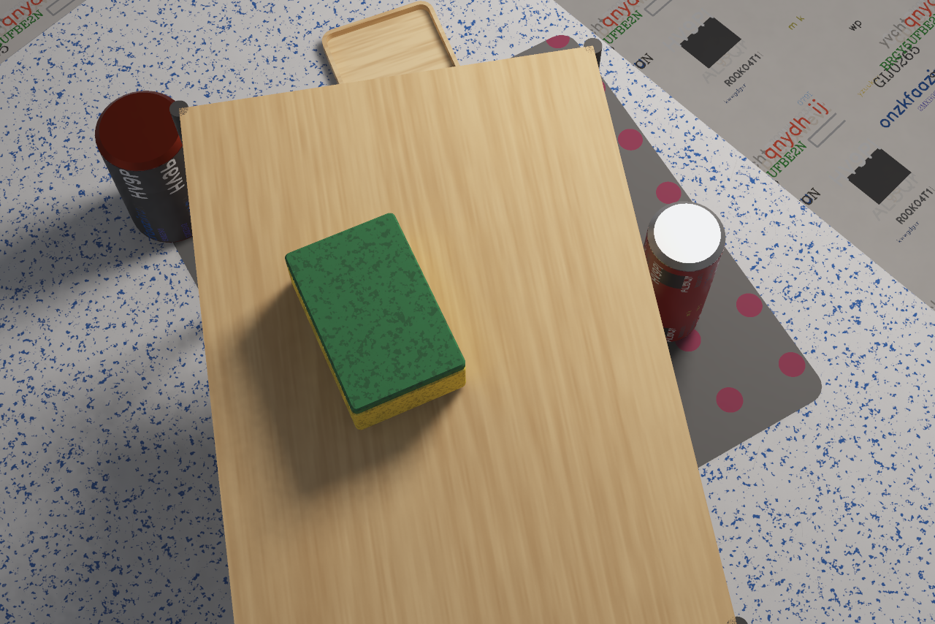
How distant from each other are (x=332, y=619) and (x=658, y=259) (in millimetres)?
367

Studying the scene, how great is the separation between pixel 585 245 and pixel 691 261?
0.581ft

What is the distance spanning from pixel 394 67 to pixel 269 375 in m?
0.469

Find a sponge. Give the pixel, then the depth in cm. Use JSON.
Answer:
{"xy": [376, 321], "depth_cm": 74.6}

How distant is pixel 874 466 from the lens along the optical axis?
1036 mm

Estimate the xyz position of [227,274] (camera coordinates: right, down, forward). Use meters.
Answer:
(-0.134, -0.021, 0.793)

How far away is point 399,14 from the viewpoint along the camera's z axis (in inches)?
46.89

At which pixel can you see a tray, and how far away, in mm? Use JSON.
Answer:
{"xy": [388, 44], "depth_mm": 1181}

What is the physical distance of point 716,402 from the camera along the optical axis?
3.465ft

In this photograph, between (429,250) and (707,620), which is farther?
(429,250)

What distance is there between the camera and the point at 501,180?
81.6 cm

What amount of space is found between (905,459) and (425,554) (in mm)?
460

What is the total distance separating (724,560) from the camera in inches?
39.73

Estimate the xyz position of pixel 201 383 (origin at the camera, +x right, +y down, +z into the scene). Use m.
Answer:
(-0.199, 0.054, 1.066)

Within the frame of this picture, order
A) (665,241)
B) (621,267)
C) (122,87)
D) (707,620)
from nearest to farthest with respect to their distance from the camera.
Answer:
(707,620) → (621,267) → (665,241) → (122,87)

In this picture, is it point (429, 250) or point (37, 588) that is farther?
point (37, 588)

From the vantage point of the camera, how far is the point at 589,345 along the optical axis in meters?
0.774

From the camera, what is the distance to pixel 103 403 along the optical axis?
3.479 ft

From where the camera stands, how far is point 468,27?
1.192m
